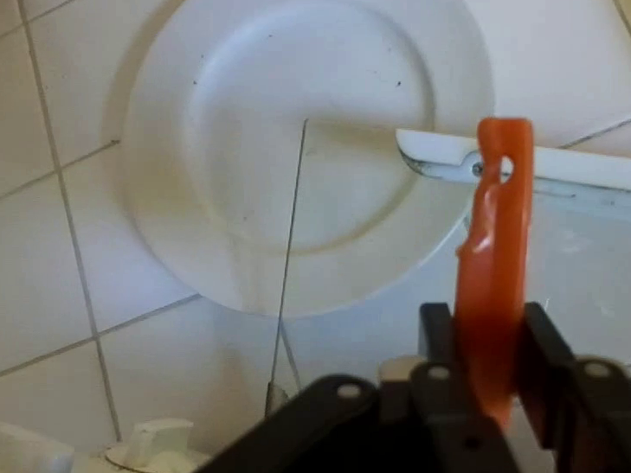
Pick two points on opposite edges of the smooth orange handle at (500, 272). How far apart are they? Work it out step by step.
Actual span ≈ 1.7 cm
Endpoints: (458, 269), (524, 274)
Apparent span = sqrt((524 - 458)^2 + (274 - 269)^2) = 66 px
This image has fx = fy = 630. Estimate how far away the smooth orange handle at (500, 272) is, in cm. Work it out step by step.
Distance from the camera = focal length * actual span / apparent span = 630 * 1.7 / 66 = 16.2 cm
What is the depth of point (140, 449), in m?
0.267
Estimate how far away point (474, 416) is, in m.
0.106
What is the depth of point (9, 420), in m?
0.381
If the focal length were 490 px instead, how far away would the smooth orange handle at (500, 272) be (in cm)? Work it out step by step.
Distance from the camera = focal length * actual span / apparent span = 490 * 1.7 / 66 = 12.6 cm
